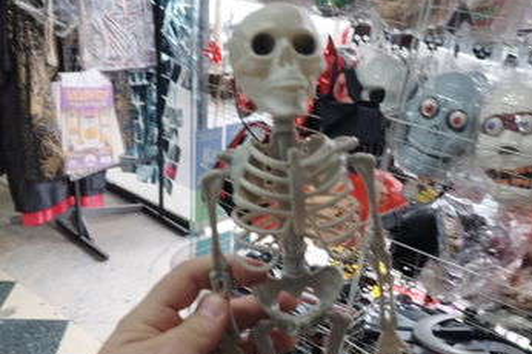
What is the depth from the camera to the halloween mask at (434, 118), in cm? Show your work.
Edges: (450, 70), (427, 180)
Real size across the line of sight ≈ 27.9 cm
Size in pixels = √((450 − 427)² + (180 − 70)²) = 112 px
Focal length ≈ 570 px
Depth = focal length × real size / size in pixels = 570 × 27.9 / 112 = 142.0 cm
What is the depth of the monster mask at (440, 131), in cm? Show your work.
Edges: (450, 70), (428, 181)
Real size across the line of sight ≈ 27.9 cm
Size in pixels = √((450 − 428)² + (181 − 70)²) = 113 px
Depth = focal length × real size / size in pixels = 570 × 27.9 / 113 = 140.7 cm
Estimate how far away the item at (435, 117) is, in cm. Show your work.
Edges: (450, 70), (427, 180)
Real size across the line of sight ≈ 28.0 cm
Size in pixels = √((450 − 427)² + (180 − 70)²) = 112 px
Depth = focal length × real size / size in pixels = 570 × 28.0 / 112 = 142.5 cm
